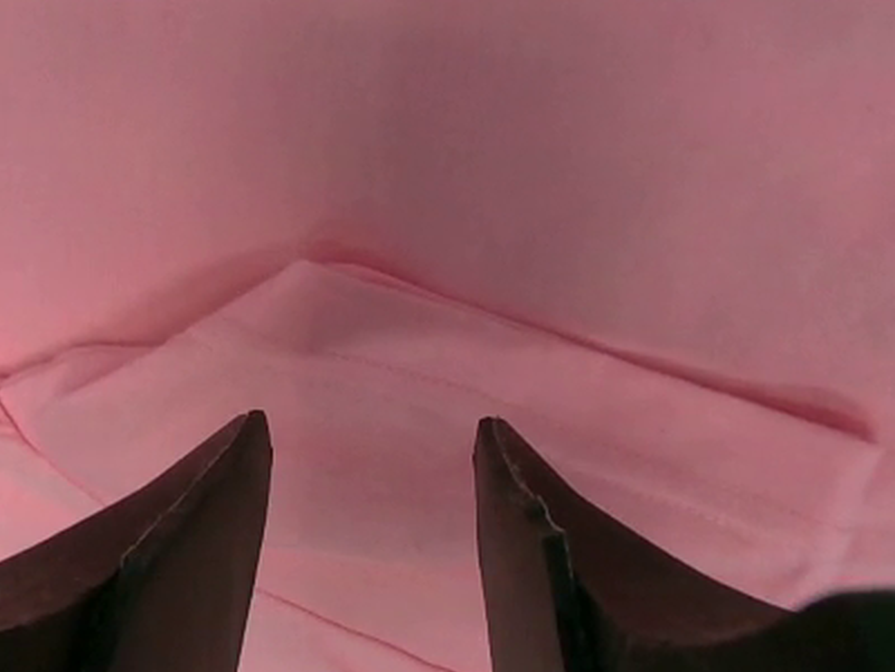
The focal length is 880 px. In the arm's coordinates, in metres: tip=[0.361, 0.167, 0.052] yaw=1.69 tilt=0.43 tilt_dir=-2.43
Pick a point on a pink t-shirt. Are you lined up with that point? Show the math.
Pink t-shirt: at (667, 128)
Where the gripper would land: (420, 334)
Gap right in the picture ~ 0.042 m
Gap up in the picture ~ 0.046 m
Picture right, in the arm's axes = (cos(yaw), sin(yaw)) = (cos(1.69), sin(1.69)) = (-0.119, 0.993)
Picture up, in the arm's axes = (-sin(yaw), cos(yaw)) = (-0.993, -0.119)
Move = gap right * picture right + gap up * picture up = 0.042 * (-0.119, 0.993) + 0.046 * (-0.993, -0.119) = (-0.051, 0.036) m
Goal = tip + move = (0.361, 0.167) + (-0.051, 0.036) = (0.310, 0.203) m
Length of the move = sqrt((-0.051)**2 + 0.036**2) = 0.062 m
Lined up (within 0.02 m)? 0.062 >= 0.02, so no
